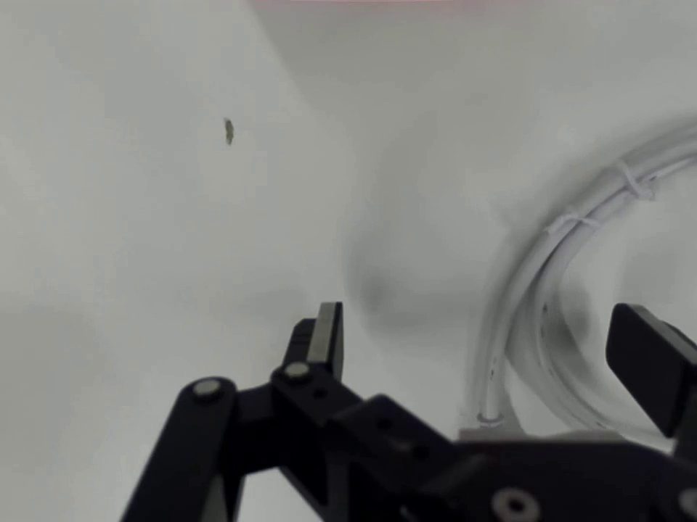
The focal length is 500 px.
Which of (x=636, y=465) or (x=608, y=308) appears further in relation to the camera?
(x=608, y=308)

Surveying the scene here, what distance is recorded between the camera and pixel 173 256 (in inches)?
6.72

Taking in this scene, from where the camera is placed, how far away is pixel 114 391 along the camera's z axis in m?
0.188

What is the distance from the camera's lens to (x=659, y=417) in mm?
127

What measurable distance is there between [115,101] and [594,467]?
0.160 meters

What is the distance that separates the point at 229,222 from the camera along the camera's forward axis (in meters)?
0.165

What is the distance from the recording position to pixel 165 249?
0.170 m

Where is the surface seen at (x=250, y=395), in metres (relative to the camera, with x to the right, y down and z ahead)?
(-0.022, 0.031, 0.115)

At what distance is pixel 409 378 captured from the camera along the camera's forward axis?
0.175m

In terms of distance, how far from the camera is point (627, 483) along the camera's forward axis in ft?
0.246

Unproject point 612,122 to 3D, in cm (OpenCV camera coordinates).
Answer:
(7.9, -4.1, 14.5)

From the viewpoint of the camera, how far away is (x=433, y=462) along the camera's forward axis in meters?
0.080

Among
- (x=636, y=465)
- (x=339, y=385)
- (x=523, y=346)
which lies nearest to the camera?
(x=636, y=465)

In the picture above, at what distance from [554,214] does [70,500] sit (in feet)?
0.700

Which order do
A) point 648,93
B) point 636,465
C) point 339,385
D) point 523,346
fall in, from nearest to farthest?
point 636,465 < point 339,385 < point 648,93 < point 523,346

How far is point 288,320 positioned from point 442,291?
54 millimetres

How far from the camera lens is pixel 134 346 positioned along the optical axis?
18.2 cm

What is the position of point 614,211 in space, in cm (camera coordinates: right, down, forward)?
(8.3, -1.6, 15.1)

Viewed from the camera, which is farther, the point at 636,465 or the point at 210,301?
the point at 210,301

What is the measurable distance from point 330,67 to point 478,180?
0.056 meters

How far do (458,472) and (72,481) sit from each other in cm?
18.5

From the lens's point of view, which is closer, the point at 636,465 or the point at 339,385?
the point at 636,465

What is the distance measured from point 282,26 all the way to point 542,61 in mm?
77
